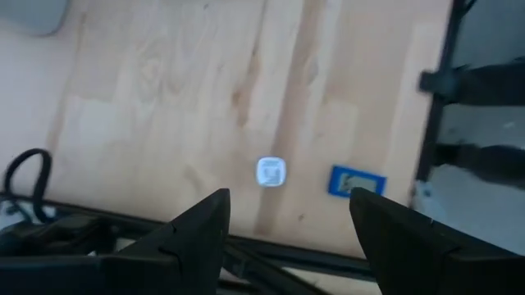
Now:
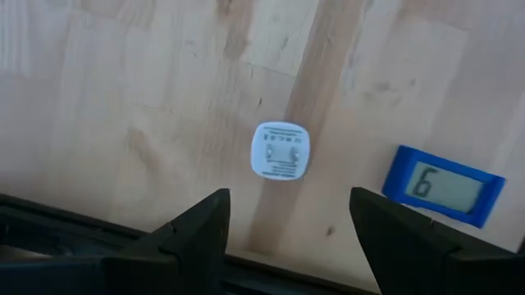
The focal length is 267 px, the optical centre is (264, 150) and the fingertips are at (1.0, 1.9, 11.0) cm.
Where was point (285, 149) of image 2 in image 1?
[273, 170]
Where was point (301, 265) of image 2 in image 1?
[287, 240]
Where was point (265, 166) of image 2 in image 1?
[264, 180]
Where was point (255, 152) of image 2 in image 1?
[259, 172]
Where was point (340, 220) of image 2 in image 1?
[307, 209]
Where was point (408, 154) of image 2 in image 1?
[337, 168]
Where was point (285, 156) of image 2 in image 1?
[274, 174]
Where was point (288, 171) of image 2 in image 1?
[276, 181]
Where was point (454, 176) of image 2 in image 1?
[362, 179]
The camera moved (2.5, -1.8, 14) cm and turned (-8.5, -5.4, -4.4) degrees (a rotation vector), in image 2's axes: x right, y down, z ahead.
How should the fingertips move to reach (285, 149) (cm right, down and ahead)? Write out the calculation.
Match in image 1: (273, 170)
Lens distortion: small
With the camera's turn undone = (273, 170) rotated by (8.5, 5.4, 4.4) degrees = (298, 132)
Parallax in y = 132 − 149 = -17 px
Pixels from centre = 132 − 150 = -18 px
Depth = (focal length × move down − pixels from centre × move ahead) / parallax = (267 × (-1.8) − (-18) × 14) / (-17) = (-480.6 − (-252)) / (-17) = -228.6 / (-17) = 13.4 cm
Right of the camera = (x − centre x) × depth / focal length = (285 − 264) × 13.4 / 267 = 1.1 cm
Down from the camera = (y − centre y) × depth / focal length = (149 − 150) × 13.4 / 267 = -0.1 cm
Offset = (right, down, depth) − fingertips = (1.1, -0.1, 13.4) − (1.0, 1.9, 11.0) = (0.1, -2.0, 2.4) cm
Between the fingers? no
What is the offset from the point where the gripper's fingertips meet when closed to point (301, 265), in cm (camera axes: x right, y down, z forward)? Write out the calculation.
Match in image 1: (287, 240)
Lens distortion: small
With the camera's turn undone = (287, 240) rotated by (8.5, 5.4, 4.4) degrees = (306, 201)
Parallax in y = 201 − 265 = -64 px
Pixels from centre = 201 − 150 = 51 px
Depth = (focal length × move down − pixels from centre × move ahead) / parallax = (267 × (-1.8) − 51 × 14) / (-64) = (-480.6 − 714) / (-64) = -1194.6 / (-64) = 18.7 cm
Right of the camera = (x − centre x) × depth / focal length = (301 − 264) × 18.7 / 267 = 2.6 cm
Down from the camera = (y − centre y) × depth / focal length = (265 − 150) × 18.7 / 267 = 8.1 cm
Offset = (right, down, depth) − fingertips = (2.6, 8.1, 18.7) − (1.0, 1.9, 11.0) = (1.6, 6.2, 7.7) cm
Between the fingers? no
